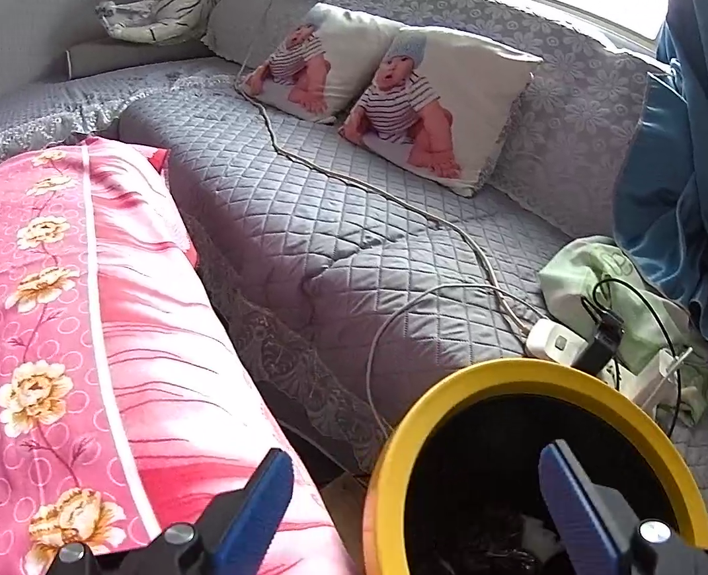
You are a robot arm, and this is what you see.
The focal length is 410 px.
farther target (the point at (452,459), the point at (642,32)): The point at (642,32).
farther item, the point at (343,114) vs the point at (79,339): The point at (343,114).
depth at the point at (595,121): 0.738 m.
camera depth of the point at (600,406): 0.276 m.
estimated depth of the point at (603,433): 0.276 m.
the point at (600,406) to the point at (452,459) straight line: 0.134 m.
